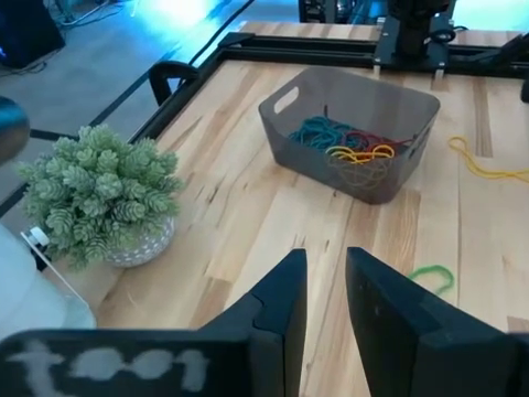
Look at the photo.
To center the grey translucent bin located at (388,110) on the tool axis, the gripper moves 11.3cm right and 0.7cm up.
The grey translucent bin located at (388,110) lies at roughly 48.4cm from the camera.
